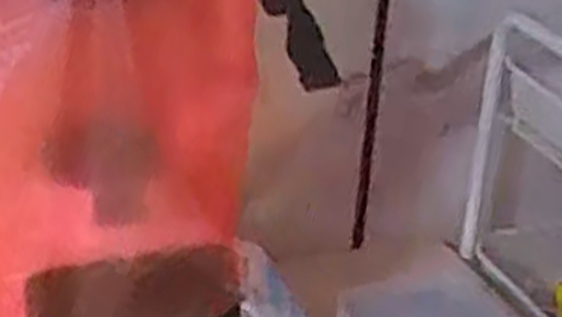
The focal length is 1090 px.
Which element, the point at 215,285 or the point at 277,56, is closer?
the point at 215,285

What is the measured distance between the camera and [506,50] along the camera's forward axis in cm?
107.3

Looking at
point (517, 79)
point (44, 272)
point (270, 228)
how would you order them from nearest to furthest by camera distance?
point (44, 272) → point (517, 79) → point (270, 228)

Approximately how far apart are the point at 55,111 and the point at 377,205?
575 millimetres

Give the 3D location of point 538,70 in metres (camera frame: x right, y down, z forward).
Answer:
(0.249, -0.085, 1.069)

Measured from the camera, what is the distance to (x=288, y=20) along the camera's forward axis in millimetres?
1049

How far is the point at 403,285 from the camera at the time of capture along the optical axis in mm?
1080

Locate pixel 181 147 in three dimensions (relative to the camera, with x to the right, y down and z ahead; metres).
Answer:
(-0.084, -0.009, 0.920)

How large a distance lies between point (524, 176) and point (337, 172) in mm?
203

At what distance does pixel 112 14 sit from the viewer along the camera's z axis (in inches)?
32.11

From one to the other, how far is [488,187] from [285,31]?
31.7 cm

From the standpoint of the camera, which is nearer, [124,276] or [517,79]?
[124,276]

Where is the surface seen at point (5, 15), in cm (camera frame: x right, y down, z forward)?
(-19.9, -10.3, 78.7)

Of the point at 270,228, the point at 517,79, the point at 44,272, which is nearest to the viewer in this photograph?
the point at 44,272

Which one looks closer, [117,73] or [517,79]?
[117,73]

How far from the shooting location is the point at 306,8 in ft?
3.421

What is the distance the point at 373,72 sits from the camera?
3.580 ft

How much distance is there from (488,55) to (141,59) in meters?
0.370

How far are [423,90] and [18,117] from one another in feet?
1.512

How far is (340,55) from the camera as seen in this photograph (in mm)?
1079

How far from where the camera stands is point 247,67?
2.969 ft

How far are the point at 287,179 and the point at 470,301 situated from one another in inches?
8.91

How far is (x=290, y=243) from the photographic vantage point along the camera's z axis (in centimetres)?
119.5
